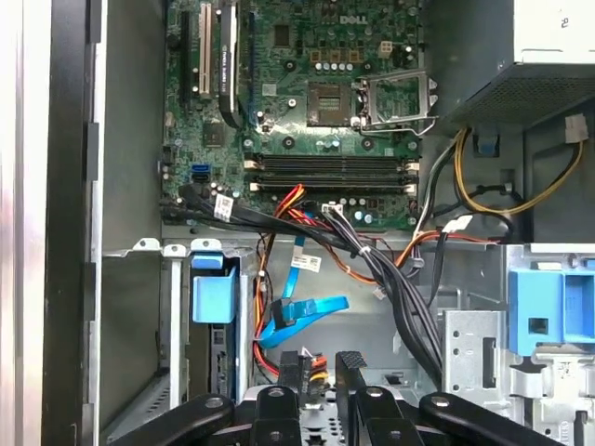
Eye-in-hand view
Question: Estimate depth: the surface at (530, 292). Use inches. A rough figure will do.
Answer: 8 inches.

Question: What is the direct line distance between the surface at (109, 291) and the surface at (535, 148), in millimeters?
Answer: About 389 millimeters.

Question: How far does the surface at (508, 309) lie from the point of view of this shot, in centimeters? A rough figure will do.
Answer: It's roughly 20 centimeters from the lens.

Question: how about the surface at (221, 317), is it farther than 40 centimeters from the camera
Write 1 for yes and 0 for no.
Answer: 0

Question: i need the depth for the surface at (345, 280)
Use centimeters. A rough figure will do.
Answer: 37 centimeters, roughly.

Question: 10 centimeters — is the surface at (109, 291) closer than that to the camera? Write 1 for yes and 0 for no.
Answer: 0

